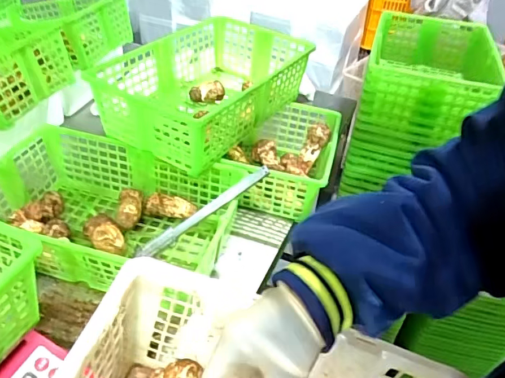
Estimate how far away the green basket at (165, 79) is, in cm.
75.3
